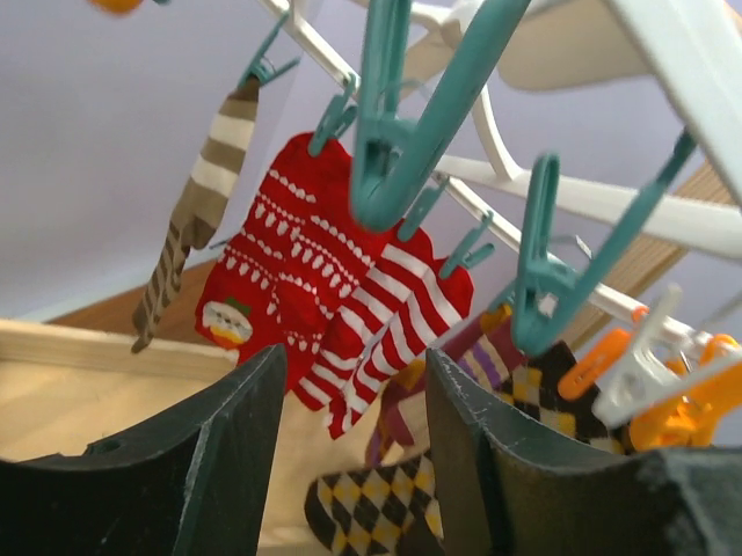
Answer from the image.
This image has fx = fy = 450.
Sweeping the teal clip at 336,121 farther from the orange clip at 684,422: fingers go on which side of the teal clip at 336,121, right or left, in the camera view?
Right.
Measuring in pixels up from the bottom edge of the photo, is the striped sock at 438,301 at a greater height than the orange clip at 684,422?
Yes.
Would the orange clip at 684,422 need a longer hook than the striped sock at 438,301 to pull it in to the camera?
No.
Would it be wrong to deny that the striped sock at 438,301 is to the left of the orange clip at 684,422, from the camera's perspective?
Yes.
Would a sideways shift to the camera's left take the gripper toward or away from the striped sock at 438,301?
Away from.
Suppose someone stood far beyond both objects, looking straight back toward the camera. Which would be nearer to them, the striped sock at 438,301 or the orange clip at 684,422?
The striped sock.
